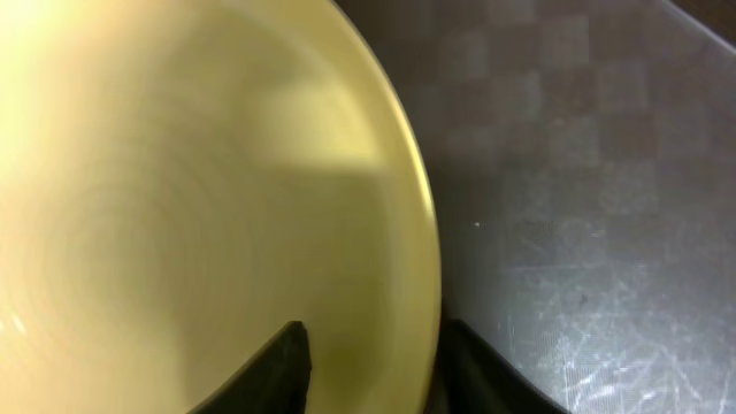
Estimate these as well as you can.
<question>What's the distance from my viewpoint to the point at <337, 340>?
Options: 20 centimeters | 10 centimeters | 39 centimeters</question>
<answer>10 centimeters</answer>
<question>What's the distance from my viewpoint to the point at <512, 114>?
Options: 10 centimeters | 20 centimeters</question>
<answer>10 centimeters</answer>
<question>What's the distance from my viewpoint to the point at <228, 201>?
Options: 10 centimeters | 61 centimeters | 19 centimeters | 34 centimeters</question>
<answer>10 centimeters</answer>
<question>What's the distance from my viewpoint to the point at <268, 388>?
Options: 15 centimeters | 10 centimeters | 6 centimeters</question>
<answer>6 centimeters</answer>
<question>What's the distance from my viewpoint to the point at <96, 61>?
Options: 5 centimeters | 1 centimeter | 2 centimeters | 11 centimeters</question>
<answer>11 centimeters</answer>
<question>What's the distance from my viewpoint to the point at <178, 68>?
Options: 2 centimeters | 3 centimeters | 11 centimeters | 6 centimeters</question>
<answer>11 centimeters</answer>
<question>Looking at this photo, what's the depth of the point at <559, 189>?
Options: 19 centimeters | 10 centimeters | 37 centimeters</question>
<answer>10 centimeters</answer>
